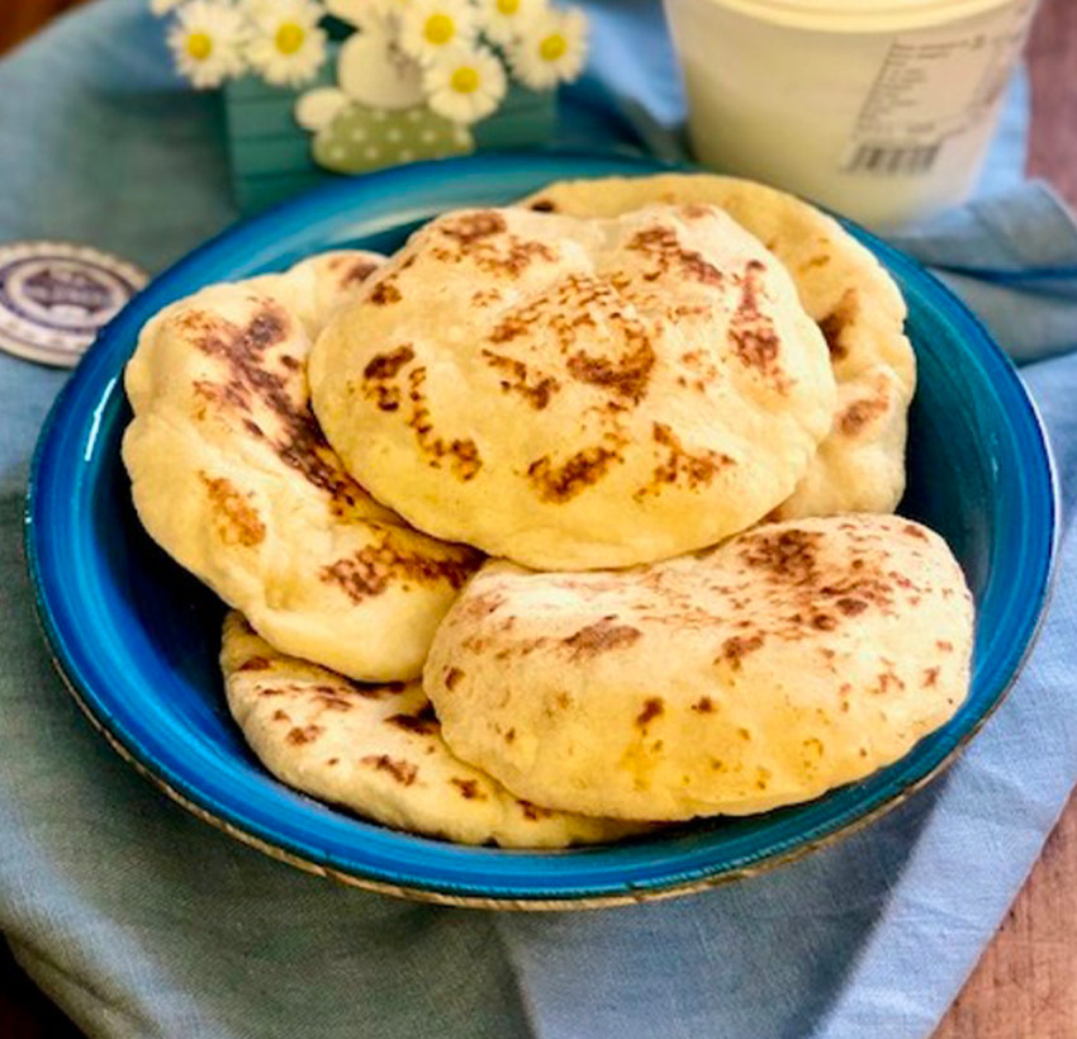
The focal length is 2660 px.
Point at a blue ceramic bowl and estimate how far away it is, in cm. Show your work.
Position in the image: (179, 625)
Opposite edges: (42, 594), (1045, 556)
Size in pixels = sqrt((1045 - 42)^2 + (594 - 556)^2) = 1004 px
True size: about 26.8 cm
Depth = focal length * true size / size in pixels = 2660 * 26.8 / 1004 = 71.0 cm
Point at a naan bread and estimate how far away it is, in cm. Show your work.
Position in the image: (708, 668)
Opposite edges: (439, 710), (971, 630)
Size in pixels = sqrt((971 - 439)^2 + (710 - 630)^2) = 538 px
True size: about 13.1 cm
Depth = focal length * true size / size in pixels = 2660 * 13.1 / 538 = 64.8 cm
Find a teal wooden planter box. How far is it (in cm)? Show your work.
Position in the image: (297, 147)
Opposite edges: (228, 147), (555, 122)
Size in pixels = sqrt((555 - 228)^2 + (147 - 122)^2) = 328 px
True size: about 10.9 cm
Depth = focal length * true size / size in pixels = 2660 * 10.9 / 328 = 88.4 cm
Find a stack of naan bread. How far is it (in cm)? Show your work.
Position in the image: (561, 511)
Opposite edges: (131, 473), (954, 561)
Size in pixels = sqrt((954 - 131)^2 + (561 - 473)^2) = 828 px
True size: about 21.6 cm
Depth = focal length * true size / size in pixels = 2660 * 21.6 / 828 = 69.4 cm
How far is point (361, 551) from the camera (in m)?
0.70
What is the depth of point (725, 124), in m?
0.87
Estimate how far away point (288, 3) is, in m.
0.84
